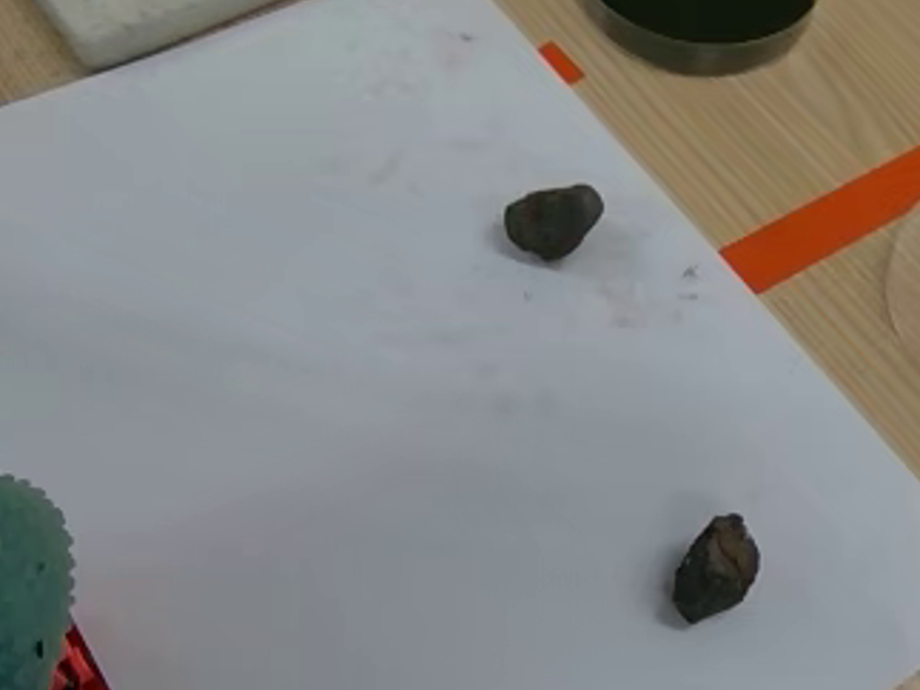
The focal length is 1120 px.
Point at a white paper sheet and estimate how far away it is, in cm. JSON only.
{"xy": [383, 469], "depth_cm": 31.1}
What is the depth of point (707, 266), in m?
0.35
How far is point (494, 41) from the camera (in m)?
0.39
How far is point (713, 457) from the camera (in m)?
0.32
